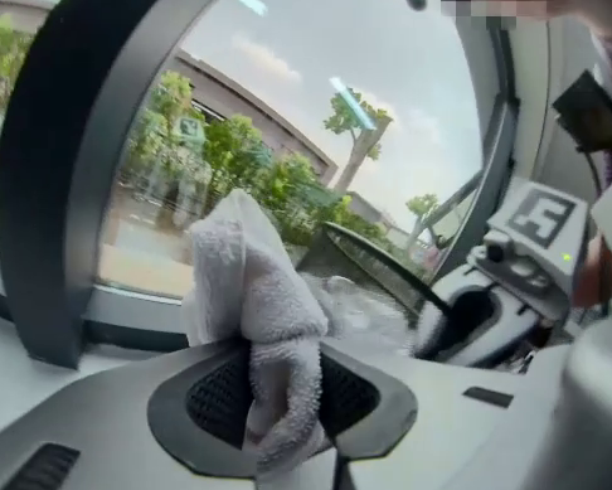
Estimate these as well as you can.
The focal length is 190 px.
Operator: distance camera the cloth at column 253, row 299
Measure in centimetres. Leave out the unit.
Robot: 9.3
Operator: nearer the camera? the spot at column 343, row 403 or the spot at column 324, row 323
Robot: spot at column 343, row 403
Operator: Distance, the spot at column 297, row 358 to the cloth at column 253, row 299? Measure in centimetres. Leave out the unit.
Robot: 3.7
